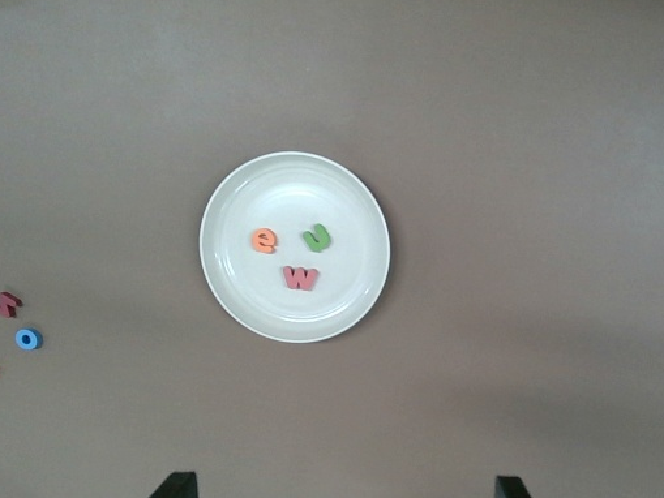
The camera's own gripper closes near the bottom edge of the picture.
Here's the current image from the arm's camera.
On the wrist cam picture, the plate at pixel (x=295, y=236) is away from where the fingers aim, vertically, by 87 mm up.
With the gripper as reference, the plate sits to the left.
Ignoring sideways offset, the plate is ahead of the fingertips along the tool axis by 387 mm.
